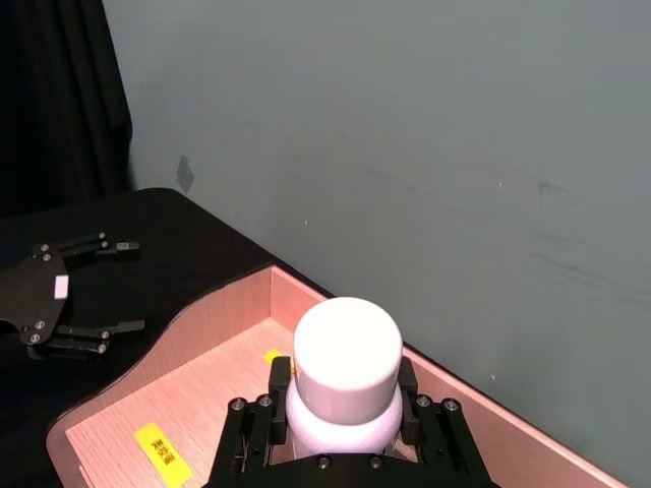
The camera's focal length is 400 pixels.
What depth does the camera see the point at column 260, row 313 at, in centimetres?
Relative to the camera, the point at column 260, row 313 sits at a depth of 35.4 cm.

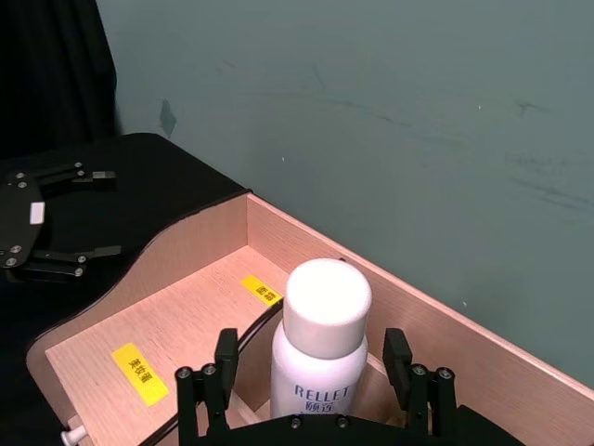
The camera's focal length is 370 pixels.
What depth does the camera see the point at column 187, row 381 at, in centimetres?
Relative to the camera, the point at column 187, row 381 sits at a depth of 13.1 cm.

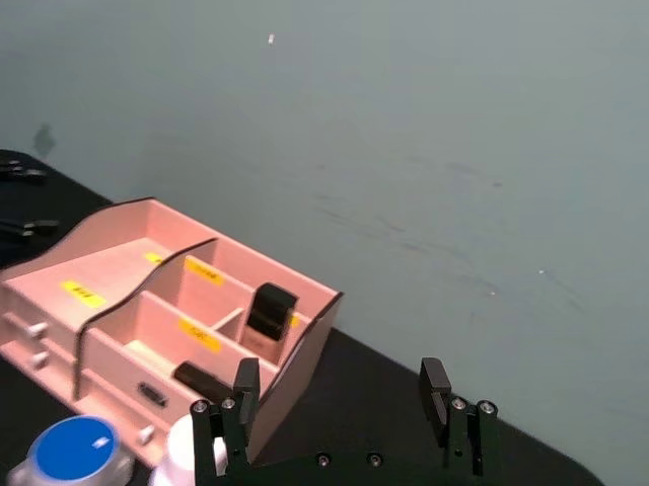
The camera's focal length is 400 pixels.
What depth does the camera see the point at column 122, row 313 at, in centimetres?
Relative to the camera, the point at column 122, row 313 sits at a depth of 37.4 cm.

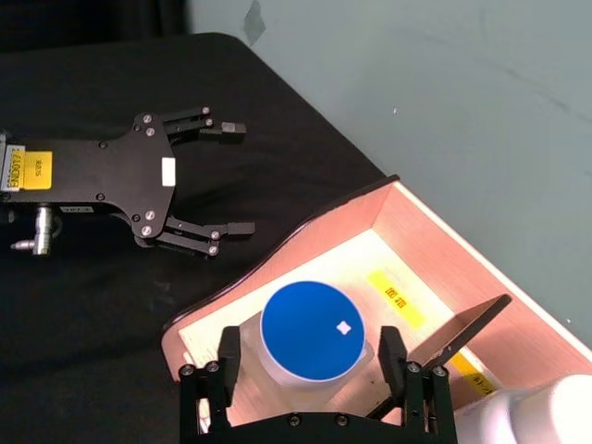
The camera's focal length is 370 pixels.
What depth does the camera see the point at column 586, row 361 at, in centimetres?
Relative to the camera, the point at column 586, row 361 sits at a depth of 20.0 cm.

